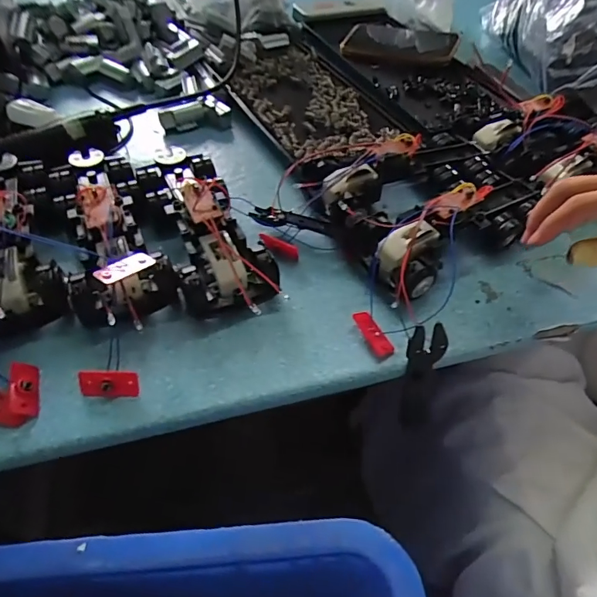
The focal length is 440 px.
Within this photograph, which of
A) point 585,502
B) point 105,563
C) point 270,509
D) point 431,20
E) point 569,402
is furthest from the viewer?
point 270,509

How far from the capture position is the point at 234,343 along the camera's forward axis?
1.072ft

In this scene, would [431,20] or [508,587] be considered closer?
[508,587]

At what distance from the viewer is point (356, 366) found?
0.318m

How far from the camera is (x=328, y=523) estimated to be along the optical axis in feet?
0.847

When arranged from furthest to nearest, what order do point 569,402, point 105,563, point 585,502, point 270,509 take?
point 270,509 → point 569,402 → point 585,502 → point 105,563

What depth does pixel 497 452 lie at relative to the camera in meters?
0.418

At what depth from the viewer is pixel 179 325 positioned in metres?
0.338

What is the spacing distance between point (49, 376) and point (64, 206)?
0.520ft

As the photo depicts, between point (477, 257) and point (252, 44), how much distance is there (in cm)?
47.1

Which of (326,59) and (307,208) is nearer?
(307,208)

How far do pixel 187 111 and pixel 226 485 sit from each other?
0.596 meters

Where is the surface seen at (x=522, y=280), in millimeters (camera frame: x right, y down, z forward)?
(194, -16, 384)

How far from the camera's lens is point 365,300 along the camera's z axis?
35.9 cm

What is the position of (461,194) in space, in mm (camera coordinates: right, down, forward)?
(134, -85, 363)

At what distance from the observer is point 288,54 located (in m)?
0.641

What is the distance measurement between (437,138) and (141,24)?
1.517 ft

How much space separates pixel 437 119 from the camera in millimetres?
562

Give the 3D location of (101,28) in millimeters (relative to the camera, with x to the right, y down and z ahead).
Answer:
(-278, -382, 626)

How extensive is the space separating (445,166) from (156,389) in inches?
13.03

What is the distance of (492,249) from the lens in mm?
399

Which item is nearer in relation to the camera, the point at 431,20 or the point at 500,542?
the point at 500,542

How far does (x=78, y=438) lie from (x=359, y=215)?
279 millimetres
